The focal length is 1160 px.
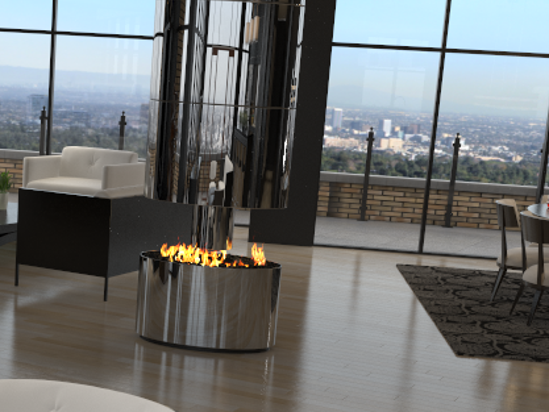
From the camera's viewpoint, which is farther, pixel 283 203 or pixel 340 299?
pixel 340 299

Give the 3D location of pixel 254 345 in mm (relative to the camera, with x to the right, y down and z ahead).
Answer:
(-119, 850, 7089)

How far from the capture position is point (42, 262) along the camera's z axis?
854 cm

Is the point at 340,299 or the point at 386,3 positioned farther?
the point at 386,3

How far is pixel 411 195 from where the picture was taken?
39.8 ft

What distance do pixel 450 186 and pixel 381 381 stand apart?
18.5 feet

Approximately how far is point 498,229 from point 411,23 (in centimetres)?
224

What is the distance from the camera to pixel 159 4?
701 cm

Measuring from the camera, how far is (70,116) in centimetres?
1327

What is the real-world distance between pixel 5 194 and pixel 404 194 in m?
4.12

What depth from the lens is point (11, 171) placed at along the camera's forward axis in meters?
13.4

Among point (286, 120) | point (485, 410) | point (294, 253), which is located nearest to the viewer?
point (485, 410)

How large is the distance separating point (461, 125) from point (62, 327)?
5865mm

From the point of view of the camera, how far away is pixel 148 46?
13.2 metres

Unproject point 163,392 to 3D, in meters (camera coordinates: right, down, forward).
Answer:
(-0.58, 0.98, 6.04)

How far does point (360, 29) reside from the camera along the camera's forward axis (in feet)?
39.3

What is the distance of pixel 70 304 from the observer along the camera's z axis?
8133mm

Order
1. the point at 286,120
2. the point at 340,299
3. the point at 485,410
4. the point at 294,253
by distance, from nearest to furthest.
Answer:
the point at 485,410 → the point at 286,120 → the point at 340,299 → the point at 294,253

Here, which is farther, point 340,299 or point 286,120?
point 340,299

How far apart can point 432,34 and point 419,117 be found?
0.81 metres

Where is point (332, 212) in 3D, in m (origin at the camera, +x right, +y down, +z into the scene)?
(0.58, 0.08, 12.17)

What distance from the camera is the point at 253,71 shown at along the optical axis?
687 cm

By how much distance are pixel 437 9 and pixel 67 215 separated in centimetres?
506
